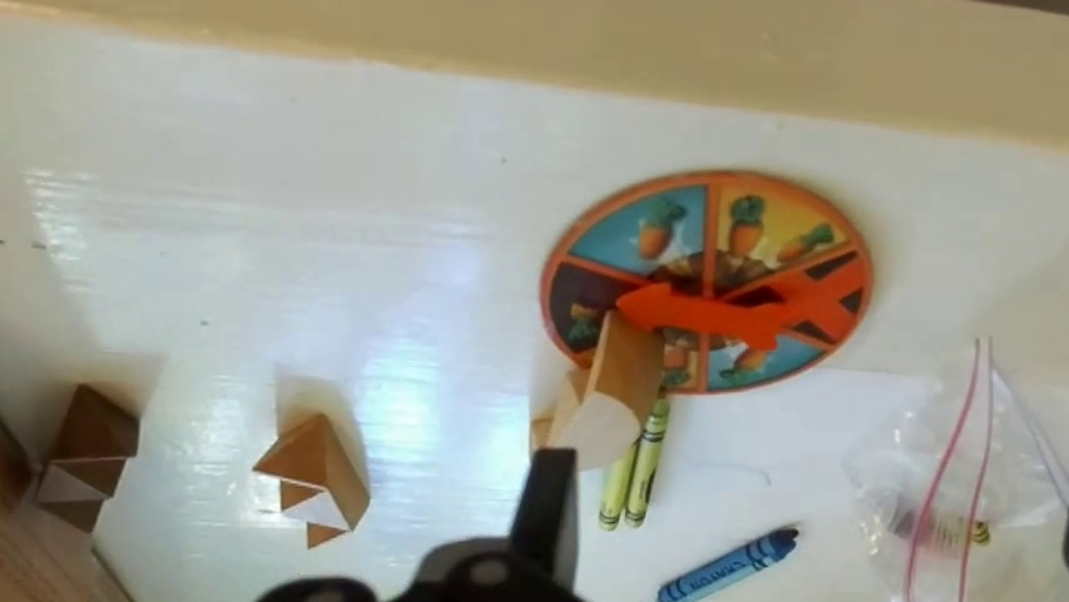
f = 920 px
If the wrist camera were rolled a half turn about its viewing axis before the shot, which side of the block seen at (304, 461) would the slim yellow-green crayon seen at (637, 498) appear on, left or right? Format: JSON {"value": "left"}
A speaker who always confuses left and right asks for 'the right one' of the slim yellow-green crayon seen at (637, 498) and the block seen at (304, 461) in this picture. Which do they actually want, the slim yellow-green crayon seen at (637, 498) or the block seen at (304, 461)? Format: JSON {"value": "the block"}
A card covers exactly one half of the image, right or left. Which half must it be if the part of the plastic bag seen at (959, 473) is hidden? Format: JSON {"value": "right"}
